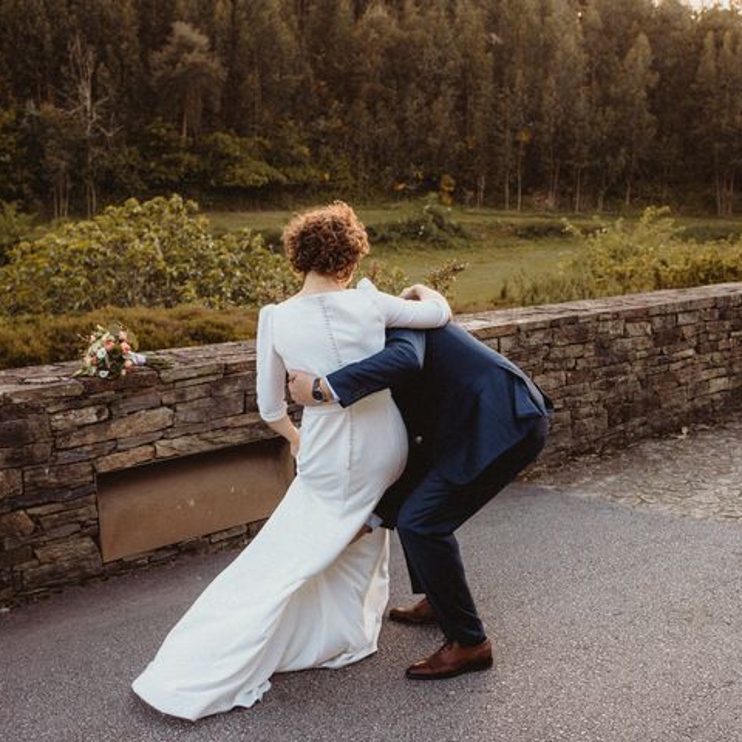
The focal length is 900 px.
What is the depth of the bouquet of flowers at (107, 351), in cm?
485.9
